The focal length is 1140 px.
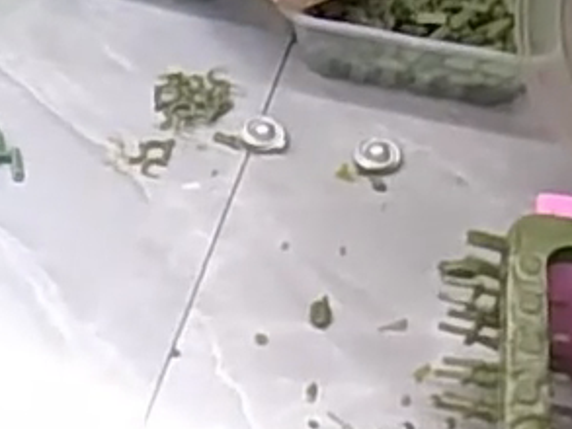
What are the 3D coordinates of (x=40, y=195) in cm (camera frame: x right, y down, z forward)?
(-12.1, -0.9, 55.5)

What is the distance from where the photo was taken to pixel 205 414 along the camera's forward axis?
19.05 inches

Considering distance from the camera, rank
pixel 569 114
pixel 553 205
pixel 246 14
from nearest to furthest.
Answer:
pixel 553 205 < pixel 569 114 < pixel 246 14

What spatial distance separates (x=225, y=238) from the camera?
1.805 feet

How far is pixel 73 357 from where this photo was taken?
0.497m

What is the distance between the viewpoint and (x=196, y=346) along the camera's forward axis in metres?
0.507

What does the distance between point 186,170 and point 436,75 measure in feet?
0.477

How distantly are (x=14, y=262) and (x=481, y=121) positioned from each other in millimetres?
263

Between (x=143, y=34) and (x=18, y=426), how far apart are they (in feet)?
0.869

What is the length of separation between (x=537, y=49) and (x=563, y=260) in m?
0.139

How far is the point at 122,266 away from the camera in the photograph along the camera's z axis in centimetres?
53.1

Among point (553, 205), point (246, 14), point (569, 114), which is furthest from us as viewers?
point (246, 14)

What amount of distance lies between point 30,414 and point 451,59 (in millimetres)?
294

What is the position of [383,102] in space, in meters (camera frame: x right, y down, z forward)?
(0.052, -0.061, 0.638)

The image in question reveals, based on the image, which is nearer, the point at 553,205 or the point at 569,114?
the point at 553,205

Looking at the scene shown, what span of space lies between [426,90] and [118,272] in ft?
0.669

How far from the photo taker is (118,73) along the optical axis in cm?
62.1

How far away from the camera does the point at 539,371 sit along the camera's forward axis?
16.58 inches

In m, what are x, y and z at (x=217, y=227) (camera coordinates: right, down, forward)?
(-0.033, 0.006, 0.555)

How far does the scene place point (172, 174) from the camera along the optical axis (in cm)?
57.6

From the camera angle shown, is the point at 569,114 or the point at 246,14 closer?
the point at 569,114

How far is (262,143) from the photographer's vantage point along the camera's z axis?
595mm
